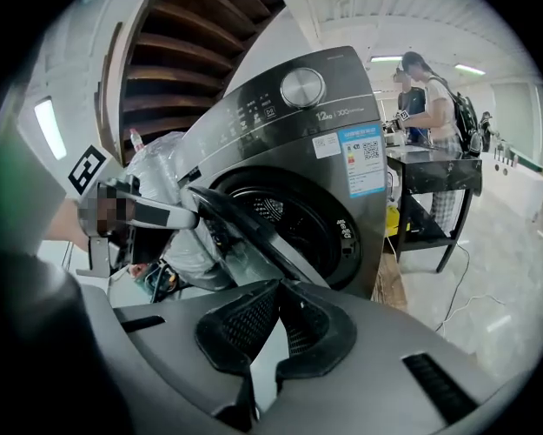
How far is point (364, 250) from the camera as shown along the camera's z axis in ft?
0.79

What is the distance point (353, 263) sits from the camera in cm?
27.3

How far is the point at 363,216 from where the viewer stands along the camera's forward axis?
20.5cm

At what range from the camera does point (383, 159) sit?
153 millimetres

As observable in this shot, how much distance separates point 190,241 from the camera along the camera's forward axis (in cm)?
69.7

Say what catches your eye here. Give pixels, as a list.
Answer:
- black table (430, 172)

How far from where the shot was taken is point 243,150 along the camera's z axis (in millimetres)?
233

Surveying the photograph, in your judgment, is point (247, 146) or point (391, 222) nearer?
point (247, 146)

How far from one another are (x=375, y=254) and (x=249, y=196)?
310 millimetres

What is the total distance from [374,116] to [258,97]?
18.4 centimetres

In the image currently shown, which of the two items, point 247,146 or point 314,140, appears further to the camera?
point 247,146

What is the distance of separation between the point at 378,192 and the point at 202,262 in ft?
2.90

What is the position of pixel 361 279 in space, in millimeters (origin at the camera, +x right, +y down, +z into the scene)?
(238, 167, 284)

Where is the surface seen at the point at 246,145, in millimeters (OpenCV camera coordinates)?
(-48, -134, 226)

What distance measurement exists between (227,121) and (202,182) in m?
0.18

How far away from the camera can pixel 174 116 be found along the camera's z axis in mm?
1117

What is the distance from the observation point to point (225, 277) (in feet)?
2.61

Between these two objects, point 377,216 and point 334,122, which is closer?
point 334,122
